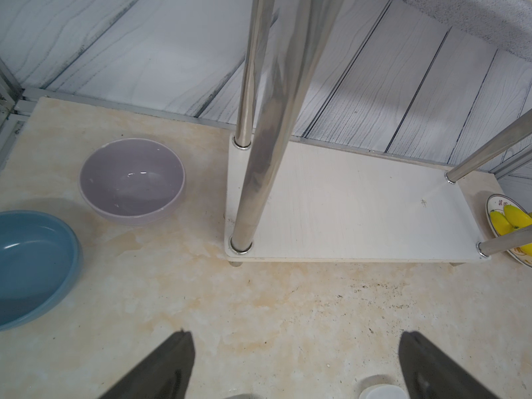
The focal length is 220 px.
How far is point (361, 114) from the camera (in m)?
0.487
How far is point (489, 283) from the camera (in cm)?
48.5
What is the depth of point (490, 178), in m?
0.679
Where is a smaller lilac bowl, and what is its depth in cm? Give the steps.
Location: (132, 173)
Endpoints: (132, 138), (132, 225)
Apparent span = 225 - 138 = 87 px
True span ≈ 11.5 cm
Depth = focal length * true span / apparent span = 220 * 11.5 / 87 = 29.1 cm
